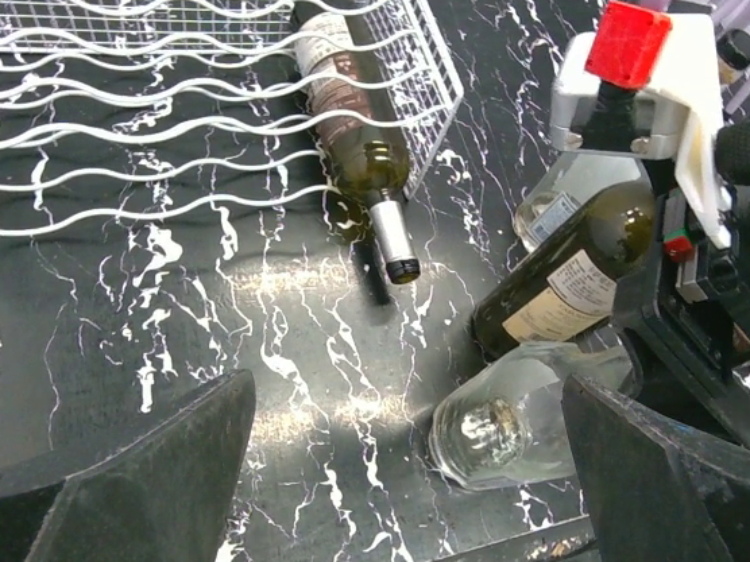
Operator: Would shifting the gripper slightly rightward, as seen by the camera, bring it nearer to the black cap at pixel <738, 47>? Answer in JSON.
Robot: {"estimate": "yes"}
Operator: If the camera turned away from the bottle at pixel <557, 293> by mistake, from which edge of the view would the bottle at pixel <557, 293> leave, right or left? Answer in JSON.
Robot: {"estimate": "right"}
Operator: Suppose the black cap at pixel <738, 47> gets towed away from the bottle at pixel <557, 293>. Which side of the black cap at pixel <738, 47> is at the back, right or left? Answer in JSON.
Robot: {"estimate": "left"}
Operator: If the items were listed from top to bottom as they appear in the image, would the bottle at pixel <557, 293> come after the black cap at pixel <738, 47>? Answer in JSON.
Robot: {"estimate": "yes"}
